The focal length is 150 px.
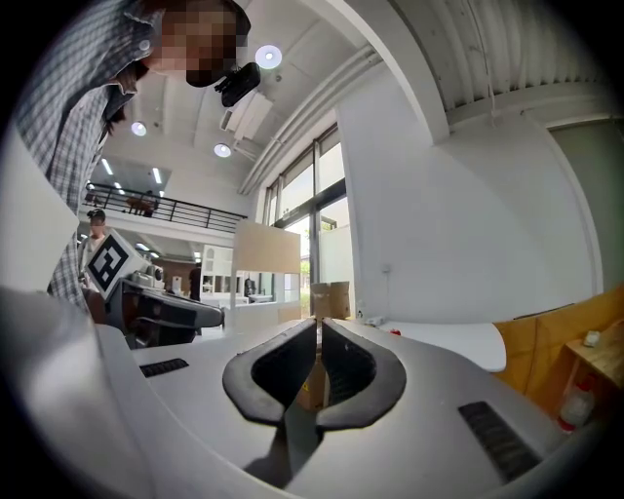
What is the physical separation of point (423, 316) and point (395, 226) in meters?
0.86

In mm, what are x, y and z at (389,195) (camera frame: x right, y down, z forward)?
(748, -562, 1415)

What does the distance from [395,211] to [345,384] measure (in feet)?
5.09

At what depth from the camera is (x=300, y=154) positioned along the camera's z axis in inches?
148.81

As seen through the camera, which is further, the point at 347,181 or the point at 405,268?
the point at 347,181

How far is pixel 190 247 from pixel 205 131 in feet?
12.67

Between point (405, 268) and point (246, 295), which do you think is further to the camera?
point (246, 295)

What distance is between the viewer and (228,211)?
4914mm

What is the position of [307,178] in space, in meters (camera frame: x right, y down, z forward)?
(-0.259, -1.676, 3.329)

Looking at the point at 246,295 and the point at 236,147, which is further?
the point at 236,147

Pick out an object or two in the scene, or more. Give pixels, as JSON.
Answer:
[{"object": "apple", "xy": [393, 331]}]

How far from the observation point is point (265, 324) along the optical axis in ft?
5.62

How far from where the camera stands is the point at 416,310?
107.0 centimetres

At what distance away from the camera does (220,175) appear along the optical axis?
476.4 cm

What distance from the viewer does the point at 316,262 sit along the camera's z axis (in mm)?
2496

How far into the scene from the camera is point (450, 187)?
96.4 cm

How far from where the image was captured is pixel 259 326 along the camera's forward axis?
5.414 ft

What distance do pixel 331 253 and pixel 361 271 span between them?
2.872 ft
